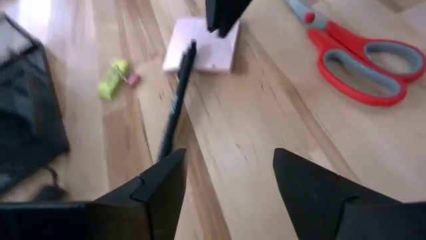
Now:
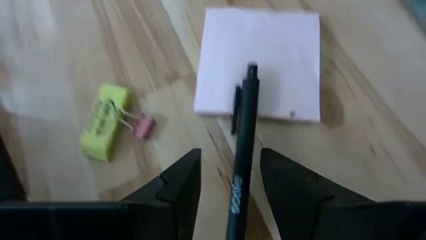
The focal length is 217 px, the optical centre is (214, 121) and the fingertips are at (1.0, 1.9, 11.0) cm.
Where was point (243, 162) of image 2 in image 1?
[180, 87]
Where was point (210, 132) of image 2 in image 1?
[170, 82]
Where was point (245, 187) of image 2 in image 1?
[180, 100]
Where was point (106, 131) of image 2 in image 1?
[112, 82]
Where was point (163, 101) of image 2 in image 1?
[147, 67]
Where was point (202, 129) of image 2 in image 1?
[165, 81]
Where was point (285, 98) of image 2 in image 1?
[212, 59]
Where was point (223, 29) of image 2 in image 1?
[185, 27]
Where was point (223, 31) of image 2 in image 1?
[185, 28]
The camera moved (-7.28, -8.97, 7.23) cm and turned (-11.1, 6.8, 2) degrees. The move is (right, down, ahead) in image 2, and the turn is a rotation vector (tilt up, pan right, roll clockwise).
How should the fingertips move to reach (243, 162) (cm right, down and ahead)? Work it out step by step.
Same point in image 1: (180, 87)
Lens distortion: small
With the camera's turn undone = (180, 87) rotated by (11.1, -6.8, -2) degrees = (148, 42)
Disparity in y = 42 − 162 = -120 px
Pixels from centre = 42 − 121 = -79 px
Depth = (focal length × move down − pixels from centre × move ahead) / disparity = (217 × (-8.97) − (-79) × 7.23) / (-120) = (-1946.49 − (-571.17)) / (-120) = -1375.32 / (-120) = 11.5 cm
Right of the camera = (x − centre x) × depth / focal length = (243 − 214) × 11.5 / 217 = 1.5 cm
Down from the camera = (y − centre y) × depth / focal length = (162 − 121) × 11.5 / 217 = 2.2 cm
Offset = (right, down, depth) − fingertips = (1.5, 2.2, 11.5) − (1.0, 1.9, 11.0) = (0.5, 0.3, 0.5) cm
Between the fingers? yes
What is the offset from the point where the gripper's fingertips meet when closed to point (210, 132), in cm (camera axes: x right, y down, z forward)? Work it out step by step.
Same point in image 1: (170, 82)
Lens distortion: small
With the camera's turn undone = (170, 82) rotated by (11.1, -6.8, -2) degrees = (137, 36)
Disparity in y = 36 − 132 = -96 px
Pixels from centre = 36 − 121 = -85 px
Depth = (focal length × move down − pixels from centre × move ahead) / disparity = (217 × (-8.97) − (-85) × 7.23) / (-96) = (-1946.49 − (-614.55)) / (-96) = -1331.94 / (-96) = 13.9 cm
Right of the camera = (x − centre x) × depth / focal length = (210 − 214) × 13.9 / 217 = -0.3 cm
Down from the camera = (y − centre y) × depth / focal length = (132 − 121) × 13.9 / 217 = 0.7 cm
Offset = (right, down, depth) − fingertips = (-0.3, 0.7, 13.9) − (1.0, 1.9, 11.0) = (-1.3, -1.2, 2.9) cm
Between the fingers? no
